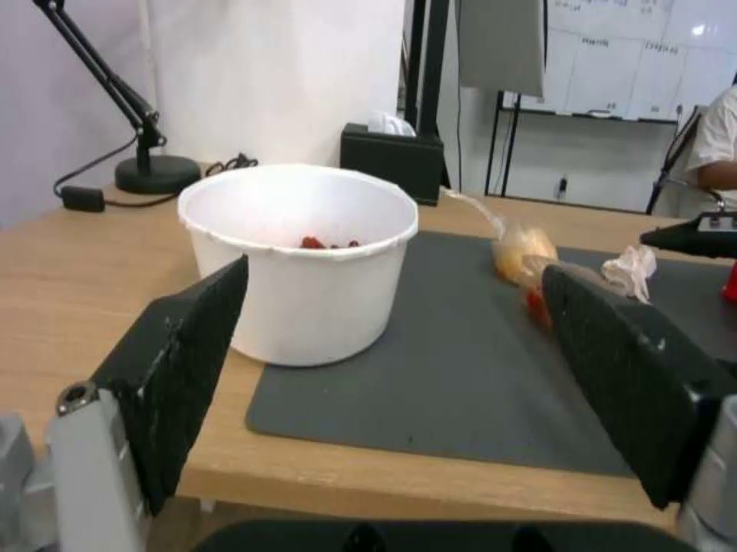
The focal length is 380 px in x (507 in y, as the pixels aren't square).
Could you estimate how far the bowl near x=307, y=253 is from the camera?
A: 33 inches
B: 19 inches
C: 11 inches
C
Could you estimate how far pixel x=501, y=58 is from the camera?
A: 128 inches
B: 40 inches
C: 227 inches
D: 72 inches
D
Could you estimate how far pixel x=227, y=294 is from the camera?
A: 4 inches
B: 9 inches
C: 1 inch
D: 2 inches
A
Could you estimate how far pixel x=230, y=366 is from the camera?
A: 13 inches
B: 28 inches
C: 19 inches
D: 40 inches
A
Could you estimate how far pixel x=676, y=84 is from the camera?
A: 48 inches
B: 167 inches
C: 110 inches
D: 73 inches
C
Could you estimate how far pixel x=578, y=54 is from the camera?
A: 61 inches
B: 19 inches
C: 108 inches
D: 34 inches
C
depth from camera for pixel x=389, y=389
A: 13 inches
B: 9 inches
A
